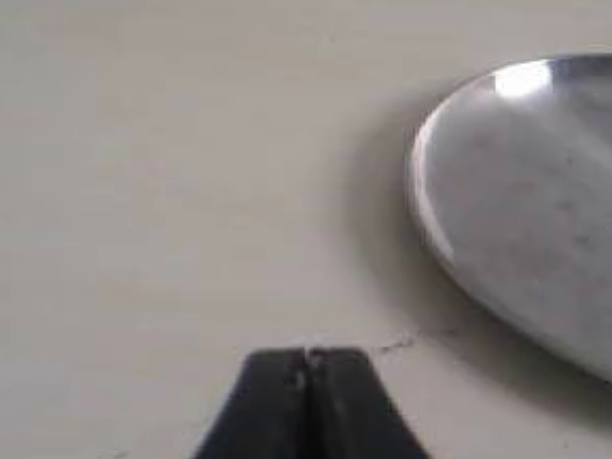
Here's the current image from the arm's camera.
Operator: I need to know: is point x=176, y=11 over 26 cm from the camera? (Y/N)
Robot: Y
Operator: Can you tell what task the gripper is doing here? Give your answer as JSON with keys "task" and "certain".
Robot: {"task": "unclear; the gripper is over a pale surface near a metal dish and doesn't visibly hold anything", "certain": false}
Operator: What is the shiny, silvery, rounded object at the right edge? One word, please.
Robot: Plate
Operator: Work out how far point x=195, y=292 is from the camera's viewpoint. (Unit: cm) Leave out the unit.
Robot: 39.5
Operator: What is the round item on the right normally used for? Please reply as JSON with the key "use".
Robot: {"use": "holding or serving food"}
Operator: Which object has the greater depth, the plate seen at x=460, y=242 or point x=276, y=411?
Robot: plate seen at x=460, y=242
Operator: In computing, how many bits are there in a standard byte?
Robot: Eight bits
